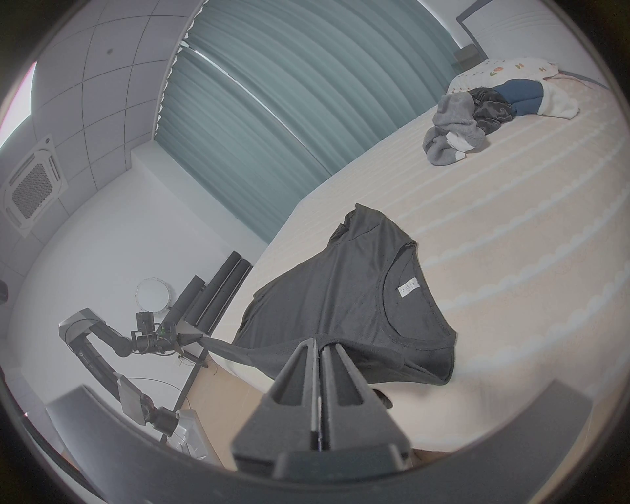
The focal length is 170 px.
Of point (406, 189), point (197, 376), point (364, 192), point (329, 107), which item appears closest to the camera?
point (406, 189)

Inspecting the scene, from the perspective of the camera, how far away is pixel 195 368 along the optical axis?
1757 mm

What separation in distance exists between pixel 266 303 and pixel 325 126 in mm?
1598

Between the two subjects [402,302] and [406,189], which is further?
[406,189]

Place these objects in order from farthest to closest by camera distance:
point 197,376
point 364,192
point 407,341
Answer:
point 197,376 → point 364,192 → point 407,341

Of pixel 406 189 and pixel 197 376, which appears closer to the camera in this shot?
pixel 406 189

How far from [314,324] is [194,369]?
2654 millimetres

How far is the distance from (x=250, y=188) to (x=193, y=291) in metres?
1.56

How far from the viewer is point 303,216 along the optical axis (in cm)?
111.6

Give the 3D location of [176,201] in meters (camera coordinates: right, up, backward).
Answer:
(-2.026, 0.736, -2.003)

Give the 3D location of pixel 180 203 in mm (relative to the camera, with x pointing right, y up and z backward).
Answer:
(-1965, 714, -2042)

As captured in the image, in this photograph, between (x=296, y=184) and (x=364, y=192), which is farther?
(x=296, y=184)

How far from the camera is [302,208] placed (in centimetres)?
137.1

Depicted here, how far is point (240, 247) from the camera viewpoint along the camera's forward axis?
2544mm

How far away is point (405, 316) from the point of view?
0.660 ft

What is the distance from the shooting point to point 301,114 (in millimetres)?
1341

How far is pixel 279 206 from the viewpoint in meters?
2.22

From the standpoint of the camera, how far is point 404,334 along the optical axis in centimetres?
18.1

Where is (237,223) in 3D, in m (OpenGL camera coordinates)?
(-1.241, 0.461, -2.575)

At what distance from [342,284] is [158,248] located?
8.670ft

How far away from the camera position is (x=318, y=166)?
1.67 metres

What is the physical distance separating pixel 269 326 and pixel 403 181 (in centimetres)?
55.8

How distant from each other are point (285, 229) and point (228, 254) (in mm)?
1630
